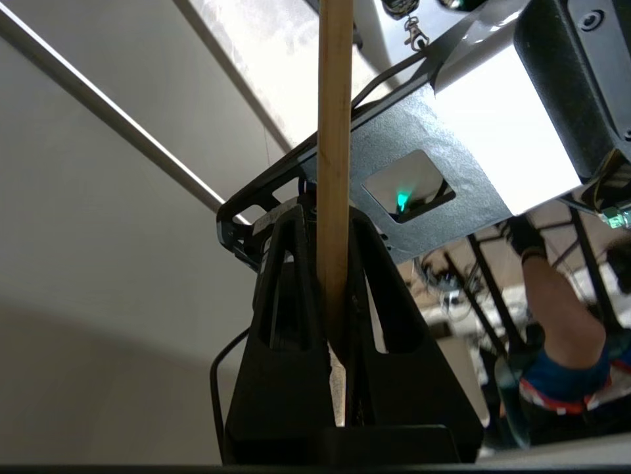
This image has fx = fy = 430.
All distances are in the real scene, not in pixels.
pixel 384,114 to pixel 56,428 dist:
29.7 cm
direct distance pixel 83,413–pixel 474,347:
240.0 cm
depth to pixel 83,413:
28.3 cm
deeper object, pixel 474,347 vs pixel 622,92:
Pixel 474,347
pixel 56,428 depth from viewpoint:
26.2 cm
pixel 85,378/pixel 281,29 closer to camera:
Pixel 85,378
pixel 384,114 camera depth:
28.8 cm
